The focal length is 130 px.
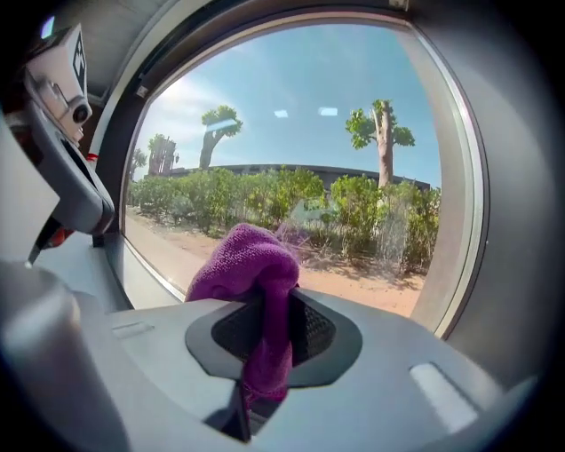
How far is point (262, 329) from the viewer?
0.090 metres

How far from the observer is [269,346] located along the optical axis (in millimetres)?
85

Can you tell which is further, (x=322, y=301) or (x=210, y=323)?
(x=322, y=301)

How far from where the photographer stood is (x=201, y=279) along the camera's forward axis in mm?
86

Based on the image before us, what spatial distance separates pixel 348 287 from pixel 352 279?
13.4 centimetres

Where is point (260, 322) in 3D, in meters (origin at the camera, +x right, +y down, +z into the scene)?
(-0.016, 0.072, 0.087)

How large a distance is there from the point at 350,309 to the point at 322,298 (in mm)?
20

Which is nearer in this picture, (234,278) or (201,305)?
(201,305)

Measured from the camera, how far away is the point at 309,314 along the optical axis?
0.073 metres

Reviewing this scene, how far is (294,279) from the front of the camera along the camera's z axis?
0.097 metres

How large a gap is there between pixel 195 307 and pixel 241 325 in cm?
2.9

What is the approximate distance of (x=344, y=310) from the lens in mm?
66

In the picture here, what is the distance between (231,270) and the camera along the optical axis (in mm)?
89

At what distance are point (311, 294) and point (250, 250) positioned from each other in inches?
2.08

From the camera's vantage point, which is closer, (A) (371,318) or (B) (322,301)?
(A) (371,318)

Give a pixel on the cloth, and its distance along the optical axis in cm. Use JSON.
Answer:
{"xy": [277, 305], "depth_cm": 8.9}

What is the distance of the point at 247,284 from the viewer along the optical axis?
0.090m

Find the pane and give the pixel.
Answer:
(308, 168)

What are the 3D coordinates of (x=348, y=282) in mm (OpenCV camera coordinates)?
(373, 321, 687)
